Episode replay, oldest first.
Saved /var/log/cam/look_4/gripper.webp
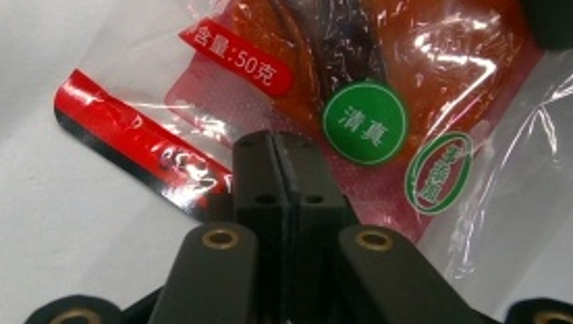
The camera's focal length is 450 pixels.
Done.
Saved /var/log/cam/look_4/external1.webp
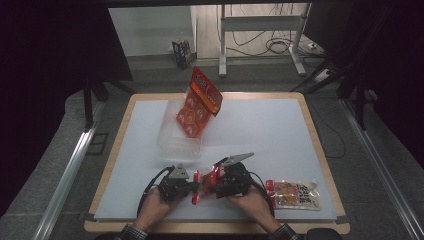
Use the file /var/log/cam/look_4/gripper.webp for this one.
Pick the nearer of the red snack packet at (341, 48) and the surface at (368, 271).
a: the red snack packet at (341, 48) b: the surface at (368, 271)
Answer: b
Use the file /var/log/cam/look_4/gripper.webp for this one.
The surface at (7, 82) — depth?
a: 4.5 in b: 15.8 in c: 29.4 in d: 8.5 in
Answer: a
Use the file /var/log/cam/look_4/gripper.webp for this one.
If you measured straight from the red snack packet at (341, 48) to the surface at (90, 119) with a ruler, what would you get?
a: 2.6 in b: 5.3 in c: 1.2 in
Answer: a
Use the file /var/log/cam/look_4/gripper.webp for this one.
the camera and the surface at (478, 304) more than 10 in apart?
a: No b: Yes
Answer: a
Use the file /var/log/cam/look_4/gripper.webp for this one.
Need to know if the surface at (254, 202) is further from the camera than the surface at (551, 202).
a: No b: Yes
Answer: a
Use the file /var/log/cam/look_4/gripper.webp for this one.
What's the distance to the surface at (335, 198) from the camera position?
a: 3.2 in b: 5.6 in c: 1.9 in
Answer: a
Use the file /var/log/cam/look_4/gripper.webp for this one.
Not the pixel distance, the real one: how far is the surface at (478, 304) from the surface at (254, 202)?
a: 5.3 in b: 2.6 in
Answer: b
